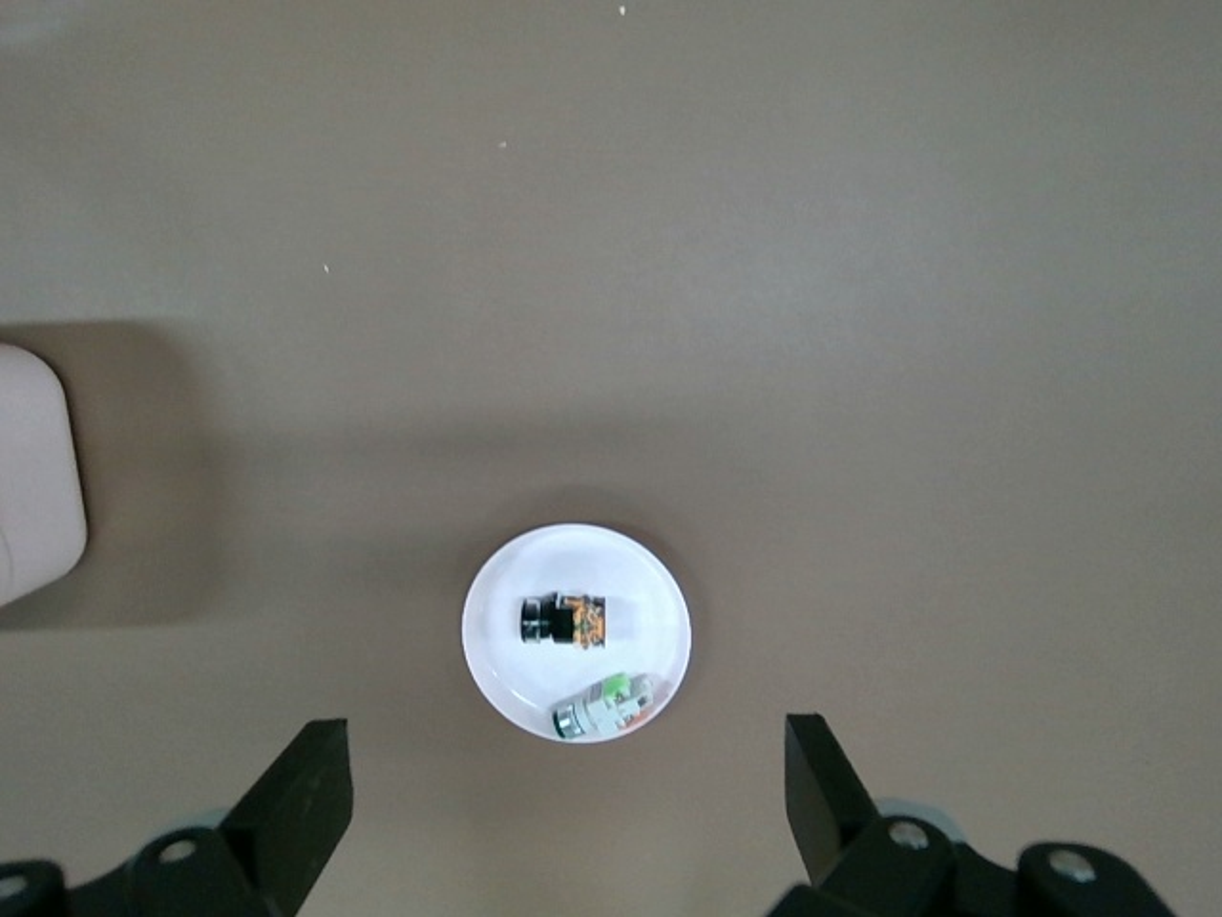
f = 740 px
Operator: Do you think the white plate at (499, 661) is too wide for the gripper fingers if they open to 10 cm? (yes/no)
Robot: Yes.
Operator: The spot occupied by the white plate at (499, 661) is where the orange switch at (568, 619) needs to end up; what move in the camera's left/right, up/down and forward/back directions gets it there?
Robot: Left: 6.0 cm, down: 4.4 cm and forward: 3.9 cm.
